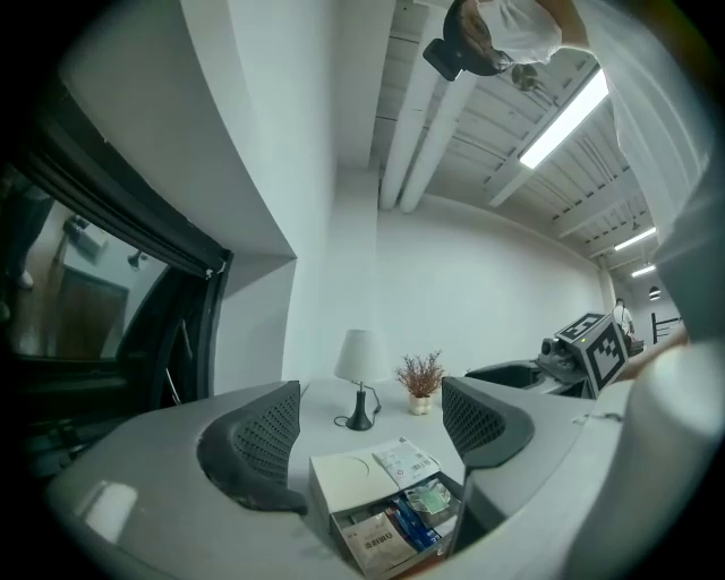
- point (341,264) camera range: 1.23 m
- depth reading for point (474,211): 1.70 m
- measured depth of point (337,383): 1.00 m
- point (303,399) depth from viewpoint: 0.70 m
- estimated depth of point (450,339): 1.36 m
